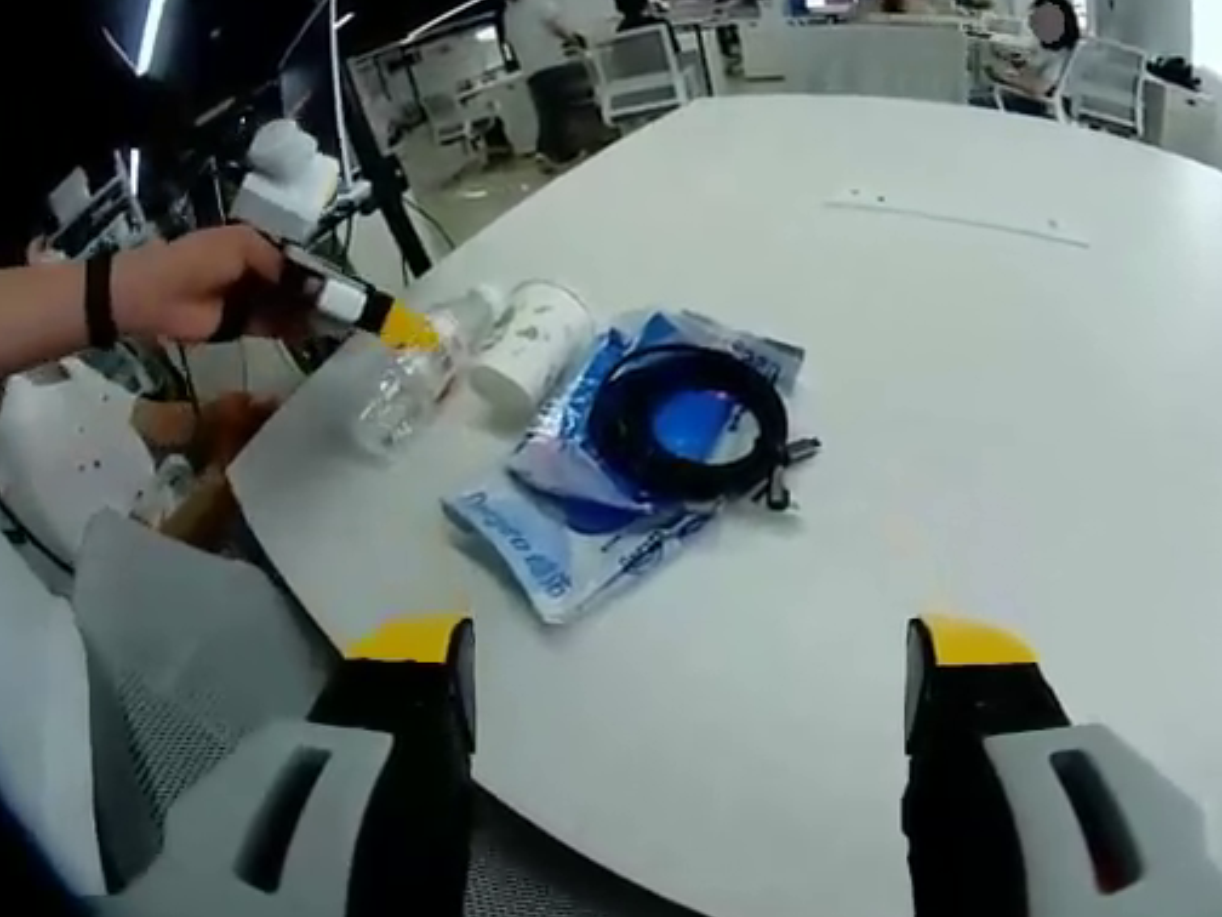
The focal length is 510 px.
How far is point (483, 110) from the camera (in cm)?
381.8
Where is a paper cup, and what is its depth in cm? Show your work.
Location: (546, 323)
Edges: (492, 403), (566, 292)
Size in the image = √((566 - 492)² + (403 - 292)²) = 133 px
Actual size ≈ 9.2 cm
Depth = focal length · actual size / size in the image = 510 · 9.2 / 133 = 35.3 cm
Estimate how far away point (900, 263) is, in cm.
40.3
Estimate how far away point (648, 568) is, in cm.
24.0
